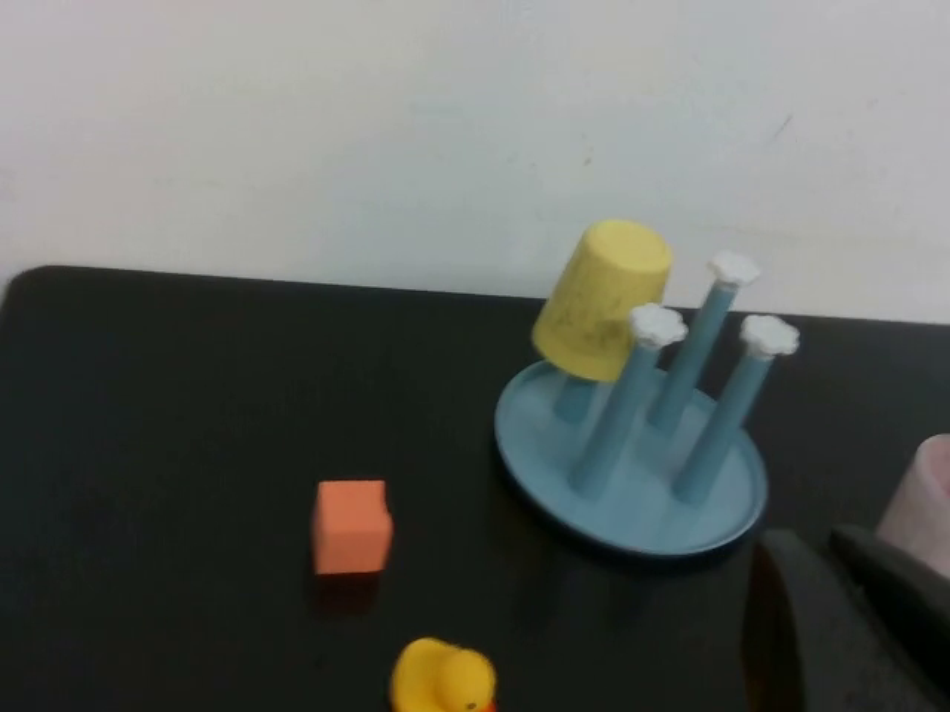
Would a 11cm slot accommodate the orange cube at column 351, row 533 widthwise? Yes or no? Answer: Yes
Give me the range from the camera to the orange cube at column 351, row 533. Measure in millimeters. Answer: 484
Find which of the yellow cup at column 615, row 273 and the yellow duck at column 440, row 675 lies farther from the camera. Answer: yellow cup
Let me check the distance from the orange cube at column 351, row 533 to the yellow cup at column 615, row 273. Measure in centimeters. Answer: 21.9
